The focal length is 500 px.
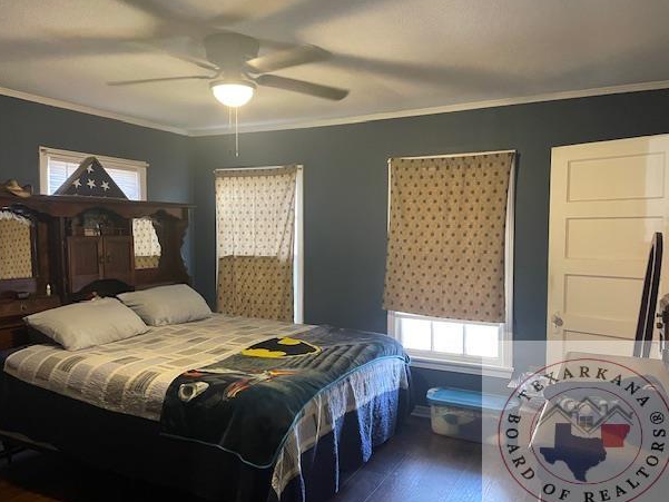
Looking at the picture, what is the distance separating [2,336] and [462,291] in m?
3.15

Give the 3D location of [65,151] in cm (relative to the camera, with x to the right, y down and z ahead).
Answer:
(-208, -77, 389)

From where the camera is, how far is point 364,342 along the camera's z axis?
3.39 m

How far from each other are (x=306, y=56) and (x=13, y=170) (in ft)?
7.66

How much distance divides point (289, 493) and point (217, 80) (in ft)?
6.60

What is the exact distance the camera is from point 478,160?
3800 millimetres

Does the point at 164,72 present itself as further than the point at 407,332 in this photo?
No

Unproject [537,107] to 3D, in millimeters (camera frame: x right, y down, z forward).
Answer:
(1450, -1027, 3638)

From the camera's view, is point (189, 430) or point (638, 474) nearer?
point (638, 474)

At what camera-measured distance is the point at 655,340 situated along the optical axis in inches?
87.6

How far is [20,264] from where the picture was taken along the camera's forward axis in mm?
3463

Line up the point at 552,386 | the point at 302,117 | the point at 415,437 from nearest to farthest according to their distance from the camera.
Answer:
the point at 552,386, the point at 415,437, the point at 302,117

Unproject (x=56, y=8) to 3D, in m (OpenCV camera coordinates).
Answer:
(-1.20, -1.04, 2.17)

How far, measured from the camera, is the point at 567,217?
3243 millimetres

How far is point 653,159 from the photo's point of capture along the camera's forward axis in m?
2.88

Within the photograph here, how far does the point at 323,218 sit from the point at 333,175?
15.5 inches

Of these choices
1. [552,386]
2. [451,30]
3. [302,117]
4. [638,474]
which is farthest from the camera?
[302,117]

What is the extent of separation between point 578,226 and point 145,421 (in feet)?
9.12

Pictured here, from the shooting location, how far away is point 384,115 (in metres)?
4.18

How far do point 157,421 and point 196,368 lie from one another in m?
0.33

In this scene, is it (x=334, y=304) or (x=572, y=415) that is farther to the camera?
(x=334, y=304)

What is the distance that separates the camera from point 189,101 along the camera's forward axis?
12.6ft

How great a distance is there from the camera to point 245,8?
2.17 metres
